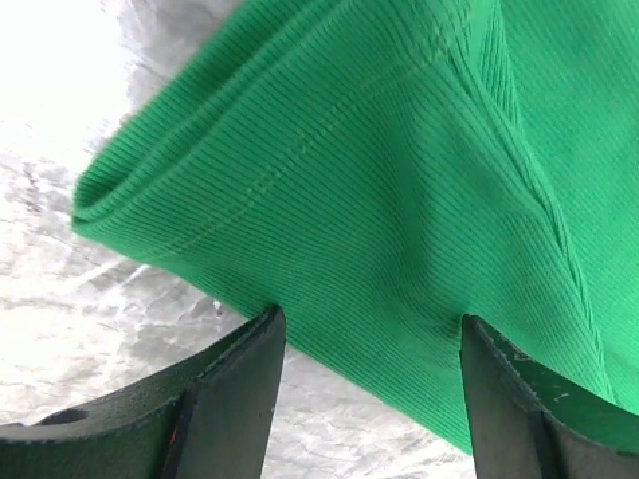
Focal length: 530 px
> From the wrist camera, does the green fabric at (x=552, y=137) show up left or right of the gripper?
right
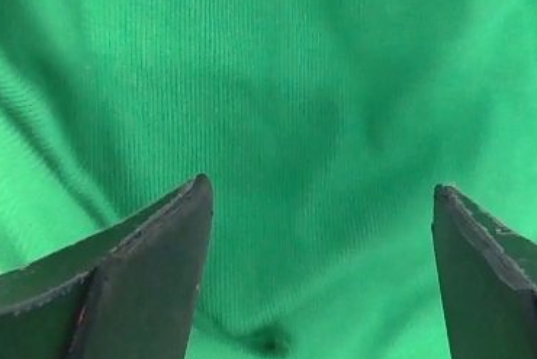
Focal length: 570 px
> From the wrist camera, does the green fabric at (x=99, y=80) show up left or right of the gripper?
left
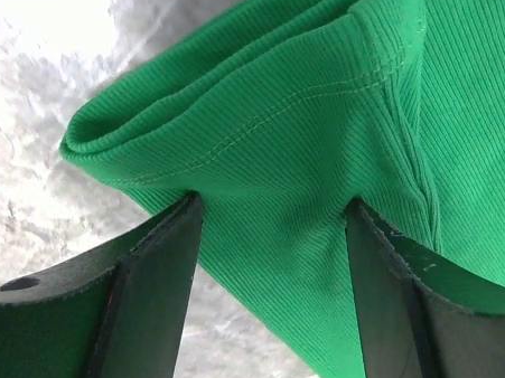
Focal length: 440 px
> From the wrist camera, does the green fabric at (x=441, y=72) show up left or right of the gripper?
right
